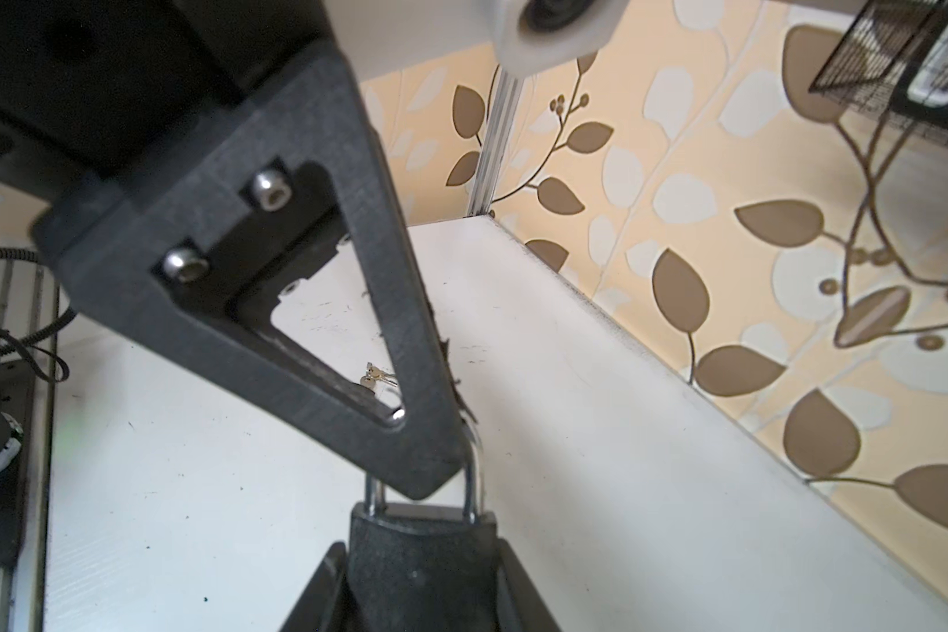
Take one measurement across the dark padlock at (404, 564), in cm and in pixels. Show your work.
True span ≈ 3.2 cm
Endpoints: (347, 564), (498, 564)
Apparent span = 498 - 347 = 151 px
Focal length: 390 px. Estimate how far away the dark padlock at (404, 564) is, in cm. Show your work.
Distance = focal length * true span / apparent span = 390 * 3.2 / 151 = 8.3 cm
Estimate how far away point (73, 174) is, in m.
0.070
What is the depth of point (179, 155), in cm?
6.8
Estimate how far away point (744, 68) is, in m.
0.452
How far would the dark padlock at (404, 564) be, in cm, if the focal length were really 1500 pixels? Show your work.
Distance = focal length * true span / apparent span = 1500 * 3.2 / 151 = 31.8 cm
